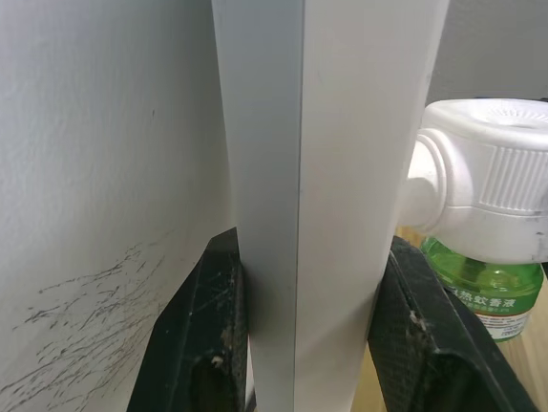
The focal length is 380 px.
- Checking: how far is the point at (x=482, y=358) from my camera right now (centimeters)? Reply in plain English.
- The camera is separated from the point at (x=482, y=358) by 5.7 cm.
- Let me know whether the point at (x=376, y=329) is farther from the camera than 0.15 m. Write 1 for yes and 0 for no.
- 0
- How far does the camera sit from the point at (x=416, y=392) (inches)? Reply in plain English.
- The distance between the lens and the point at (x=416, y=392) is 2.4 in.
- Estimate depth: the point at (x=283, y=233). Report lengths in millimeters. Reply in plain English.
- Relative to the camera, the point at (x=283, y=233) sits at a depth of 63 mm.
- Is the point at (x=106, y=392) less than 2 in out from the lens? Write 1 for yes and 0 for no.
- 0
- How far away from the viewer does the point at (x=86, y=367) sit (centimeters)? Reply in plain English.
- The depth of the point at (x=86, y=367) is 9.5 cm.
